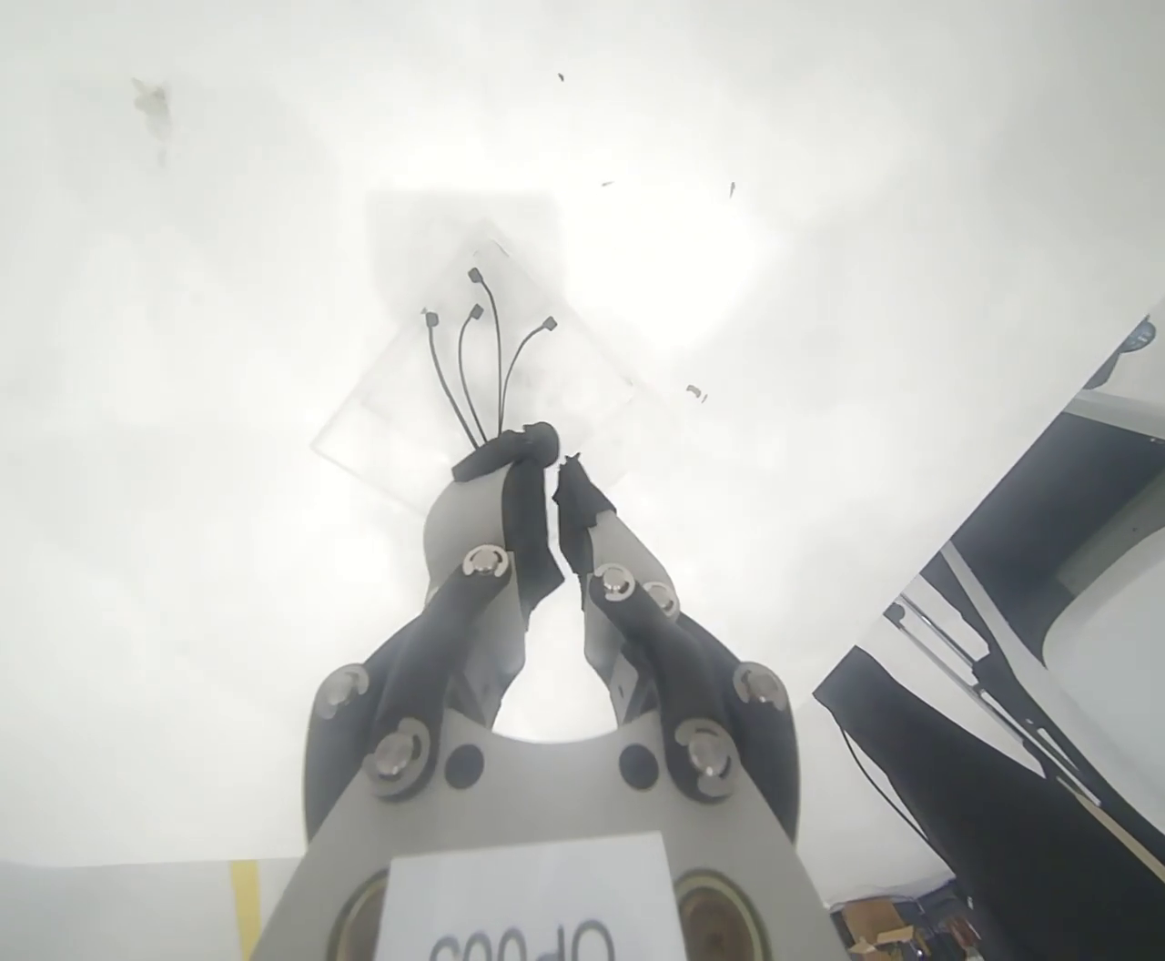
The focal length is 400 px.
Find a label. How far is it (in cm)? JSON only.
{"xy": [596, 899], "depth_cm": 4.7}
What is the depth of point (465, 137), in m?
0.14
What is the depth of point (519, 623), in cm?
9.6
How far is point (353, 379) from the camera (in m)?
0.17
